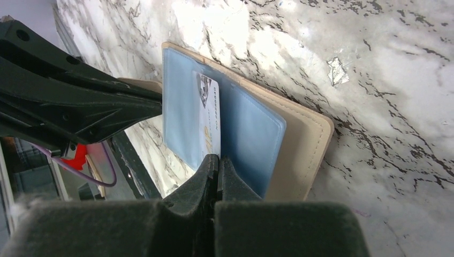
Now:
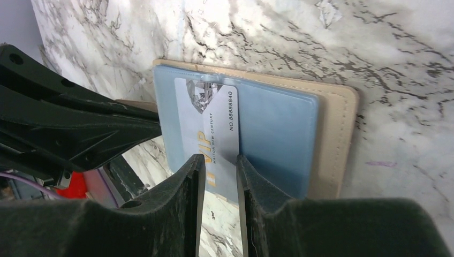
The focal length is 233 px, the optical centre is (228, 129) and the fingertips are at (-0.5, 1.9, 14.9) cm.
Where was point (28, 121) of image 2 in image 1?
[37, 98]
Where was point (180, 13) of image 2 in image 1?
[200, 25]
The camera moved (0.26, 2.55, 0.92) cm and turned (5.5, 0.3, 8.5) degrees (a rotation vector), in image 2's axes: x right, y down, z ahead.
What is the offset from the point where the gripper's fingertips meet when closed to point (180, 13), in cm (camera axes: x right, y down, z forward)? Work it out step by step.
Same point in image 1: (200, 25)
Lens distortion: small
Corrected for the turn = (200, 25) rotated by (-5.5, -0.3, -8.5) degrees = (187, 56)
Disparity in y = 56 - 13 = 43 px
Pixels from centre = 56 - 129 = -73 px
Depth = (focal length * move down - pixels from centre * move ahead) / disparity = (233 * 2.55 - (-73) * 0.92) / 43 = (594.15 - (-67.16)) / 43 = 661.31 / 43 = 15.4 cm
Right of the camera = (x - centre x) * depth / focal length = (180 - 228) * 15.4 / 233 = -3.2 cm
Down from the camera = (y - centre y) * depth / focal length = (13 - 129) * 15.4 / 233 = -7.7 cm
From the fingertips = (right, down, depth) - fingertips = (-3.2, -7.7, 15.4) - (-0.5, 1.9, 14.9) = (-2.7, -9.6, 0.5) cm
Between the fingers? no
